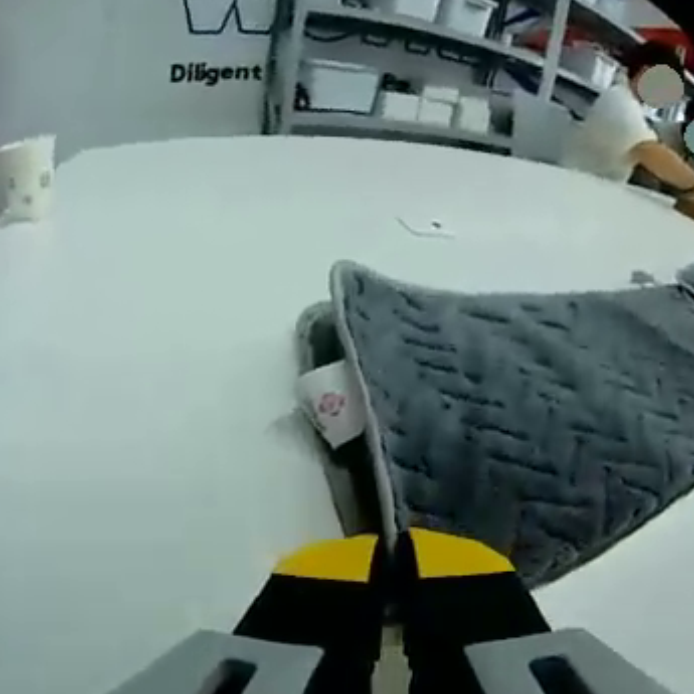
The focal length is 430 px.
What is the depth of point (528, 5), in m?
2.29
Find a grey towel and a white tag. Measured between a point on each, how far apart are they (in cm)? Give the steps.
Grey towel: at (542, 425), depth ≈ 16.7 cm
White tag: at (326, 391), depth ≈ 16.7 cm
Offset in the image plane ≈ 9.0 cm
Depth offset = 16.7 - 16.7 = 0.0 cm
Total distance = sqrt(offset in the image plane^2 + depth offset^2) = sqrt(9.0^2 + 0.0^2) = 9.0 cm
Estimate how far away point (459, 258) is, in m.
0.35
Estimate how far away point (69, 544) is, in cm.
10.4
